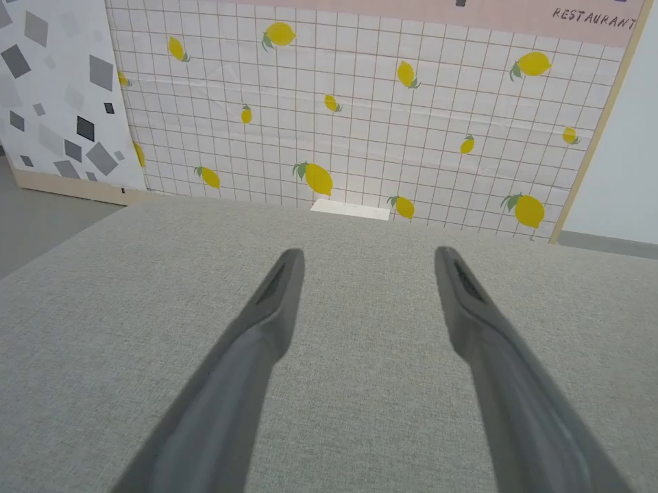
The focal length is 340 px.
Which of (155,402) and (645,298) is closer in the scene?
(155,402)

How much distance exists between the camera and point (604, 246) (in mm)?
1040

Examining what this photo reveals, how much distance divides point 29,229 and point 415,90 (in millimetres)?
1209

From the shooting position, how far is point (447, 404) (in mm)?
215

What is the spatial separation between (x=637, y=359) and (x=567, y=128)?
699 mm

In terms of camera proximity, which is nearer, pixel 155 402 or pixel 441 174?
pixel 155 402

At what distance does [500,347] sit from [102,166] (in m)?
1.325

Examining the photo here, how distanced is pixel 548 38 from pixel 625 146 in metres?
0.478

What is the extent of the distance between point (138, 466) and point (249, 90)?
948 millimetres

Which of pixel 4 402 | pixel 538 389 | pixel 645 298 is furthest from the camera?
pixel 645 298

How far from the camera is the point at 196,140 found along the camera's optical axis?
988mm

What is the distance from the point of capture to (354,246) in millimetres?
373

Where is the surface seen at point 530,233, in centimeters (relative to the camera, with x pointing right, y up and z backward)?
(55.5, 3.8, -88.1)

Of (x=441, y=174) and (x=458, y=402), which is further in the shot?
(x=441, y=174)

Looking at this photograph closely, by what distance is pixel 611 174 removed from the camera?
0.932 m

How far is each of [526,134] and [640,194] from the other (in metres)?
0.529

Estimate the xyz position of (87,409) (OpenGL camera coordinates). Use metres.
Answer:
(-0.148, -0.100, -0.214)

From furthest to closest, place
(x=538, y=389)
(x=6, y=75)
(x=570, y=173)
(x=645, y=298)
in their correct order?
(x=6, y=75), (x=570, y=173), (x=645, y=298), (x=538, y=389)

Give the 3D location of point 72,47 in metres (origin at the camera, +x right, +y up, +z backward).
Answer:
(-0.702, 0.544, -0.915)

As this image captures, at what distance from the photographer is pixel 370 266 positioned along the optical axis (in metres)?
0.340

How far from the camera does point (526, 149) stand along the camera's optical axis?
785 millimetres

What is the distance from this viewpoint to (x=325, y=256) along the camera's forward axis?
0.352m

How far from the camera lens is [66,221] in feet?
3.637
